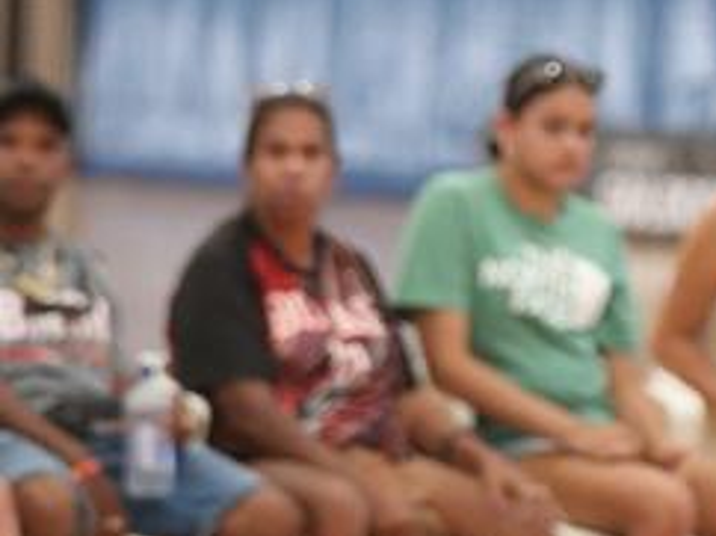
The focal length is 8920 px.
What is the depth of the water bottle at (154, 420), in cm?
1920.3
